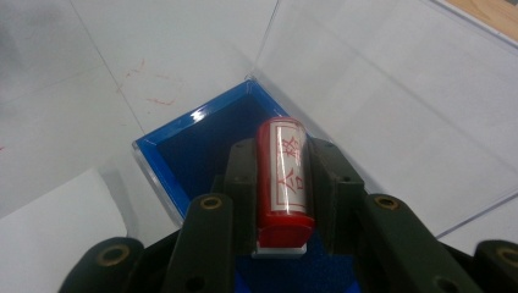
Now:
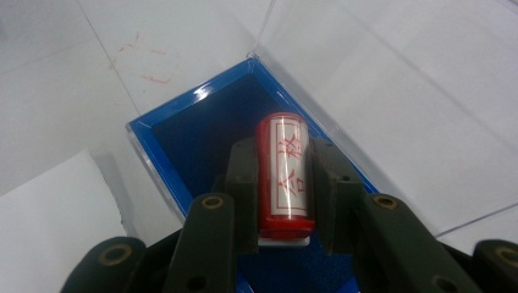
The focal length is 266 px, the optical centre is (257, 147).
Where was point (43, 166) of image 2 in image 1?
[51, 184]
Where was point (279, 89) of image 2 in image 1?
[276, 108]
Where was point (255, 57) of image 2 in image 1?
[253, 79]
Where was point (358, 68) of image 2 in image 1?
[349, 88]
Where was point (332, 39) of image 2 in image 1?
[324, 62]
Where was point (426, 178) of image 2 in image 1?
[419, 188]
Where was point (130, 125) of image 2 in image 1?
[136, 142]
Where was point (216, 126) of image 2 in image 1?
[218, 142]
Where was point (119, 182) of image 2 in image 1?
[124, 198]
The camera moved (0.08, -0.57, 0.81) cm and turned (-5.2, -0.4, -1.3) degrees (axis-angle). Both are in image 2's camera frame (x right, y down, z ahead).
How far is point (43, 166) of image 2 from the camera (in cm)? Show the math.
In image 1: (51, 184)
Lens distortion: small
Without the rotation = (51, 184) rotated by (5.2, 0.4, 1.3) degrees = (55, 155)
Shift in x = 55 - 43 = 12 px
Pixels from centre = 55 - 257 = -202 px
Depth = (focal length × move right - pixels from centre × move ahead) / shift = (266 × 0.08 - (-202) × 0.81) / 12 = (21.28 - (-163.62)) / 12 = 184.9 / 12 = 15.4 cm
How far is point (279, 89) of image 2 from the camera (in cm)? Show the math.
In image 1: (276, 108)
Lens distortion: small
Without the rotation = (276, 108) rotated by (5.2, 0.4, 1.3) degrees = (279, 83)
Shift in y = 83 - 89 = -6 px, too small to triangulate
Depth ≈ 15.0 cm
